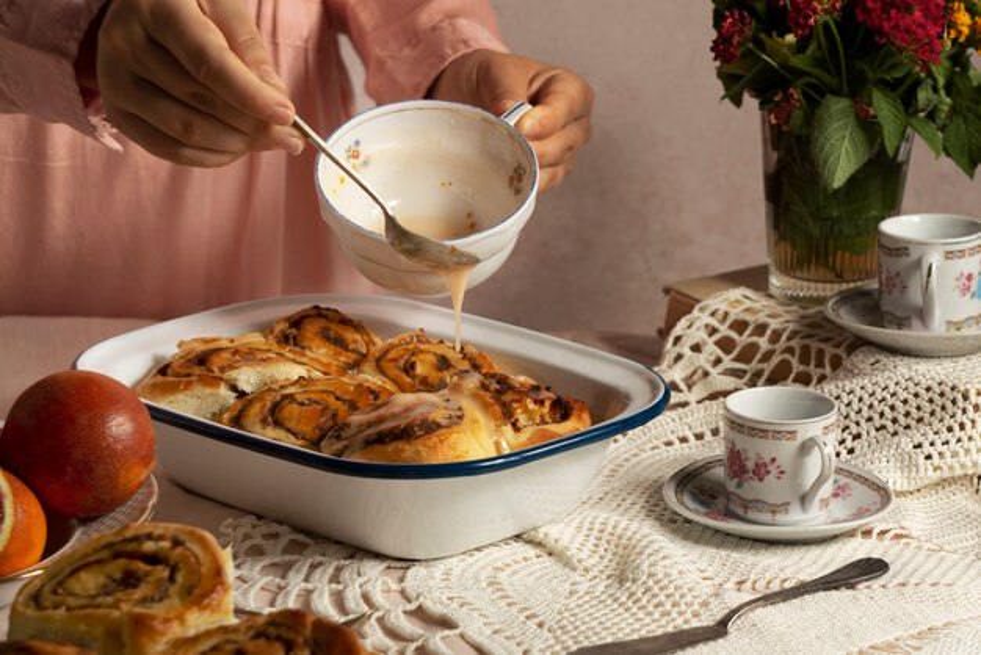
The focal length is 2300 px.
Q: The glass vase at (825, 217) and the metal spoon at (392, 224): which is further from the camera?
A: the glass vase
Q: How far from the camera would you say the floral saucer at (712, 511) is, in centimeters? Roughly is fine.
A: 116 centimeters
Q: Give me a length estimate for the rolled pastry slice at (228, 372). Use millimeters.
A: 108 millimeters
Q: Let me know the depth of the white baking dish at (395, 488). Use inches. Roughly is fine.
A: 42 inches
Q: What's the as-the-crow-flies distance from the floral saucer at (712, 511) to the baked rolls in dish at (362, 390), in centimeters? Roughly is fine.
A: 19 centimeters
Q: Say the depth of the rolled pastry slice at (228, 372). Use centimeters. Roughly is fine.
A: 117 centimeters
